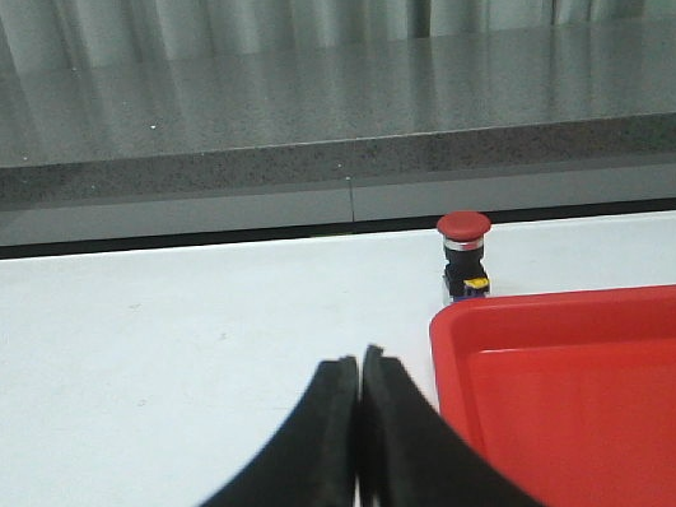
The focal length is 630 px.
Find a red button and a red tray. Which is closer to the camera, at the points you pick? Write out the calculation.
Red button: pixel (462, 226), depth ≈ 44.4 cm
Red tray: pixel (615, 400), depth ≈ 37.4 cm
Comparison: 37.4 < 44.4
Closer to the camera: red tray
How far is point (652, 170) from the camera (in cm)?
58.4
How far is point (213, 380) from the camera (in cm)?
43.1
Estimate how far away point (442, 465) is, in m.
0.075
